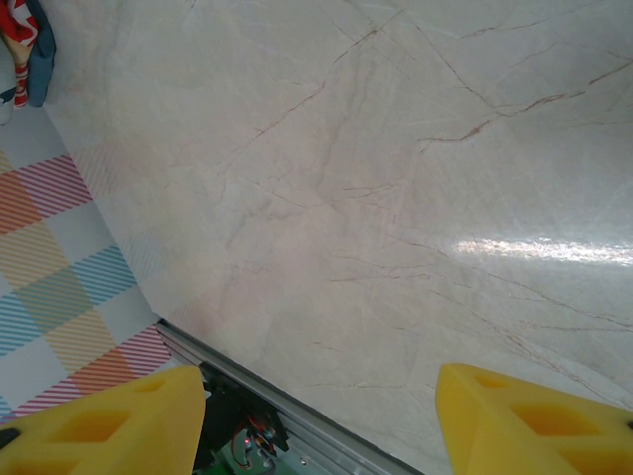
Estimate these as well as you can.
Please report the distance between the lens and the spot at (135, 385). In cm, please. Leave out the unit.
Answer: 7.9
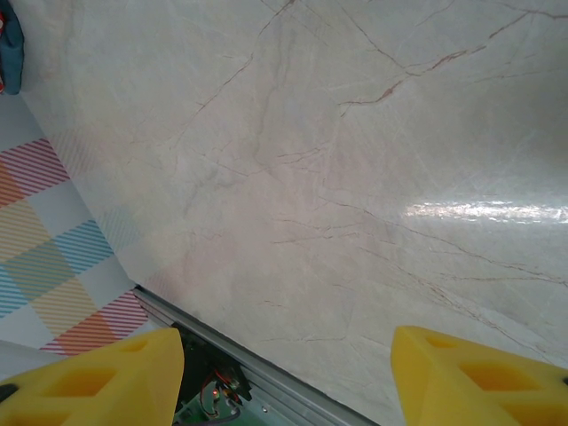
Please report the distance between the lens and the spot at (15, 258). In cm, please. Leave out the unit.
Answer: 62.3
